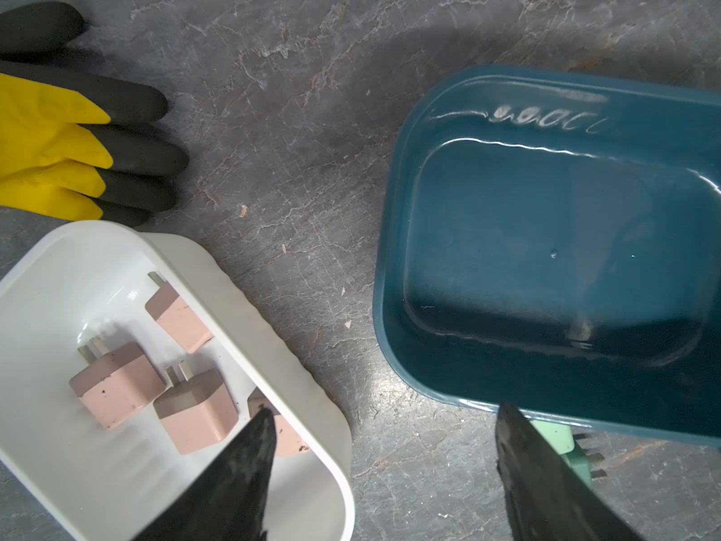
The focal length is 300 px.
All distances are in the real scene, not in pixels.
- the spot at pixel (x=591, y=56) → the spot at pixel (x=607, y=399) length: 20.8cm
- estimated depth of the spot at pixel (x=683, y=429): 15.3cm
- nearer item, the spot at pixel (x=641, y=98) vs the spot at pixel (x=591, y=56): the spot at pixel (x=641, y=98)
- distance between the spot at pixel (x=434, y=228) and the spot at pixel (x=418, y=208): 1.7cm
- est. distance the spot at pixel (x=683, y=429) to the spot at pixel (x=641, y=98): 16.4cm
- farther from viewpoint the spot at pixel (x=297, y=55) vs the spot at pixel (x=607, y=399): the spot at pixel (x=297, y=55)
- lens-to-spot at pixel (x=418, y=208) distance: 21.4cm
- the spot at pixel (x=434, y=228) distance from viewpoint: 21.5cm
